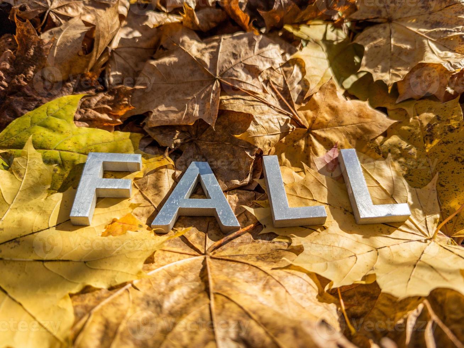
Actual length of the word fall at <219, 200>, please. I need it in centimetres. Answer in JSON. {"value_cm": 15.3}
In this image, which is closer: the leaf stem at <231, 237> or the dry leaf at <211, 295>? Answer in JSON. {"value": "dry leaf"}
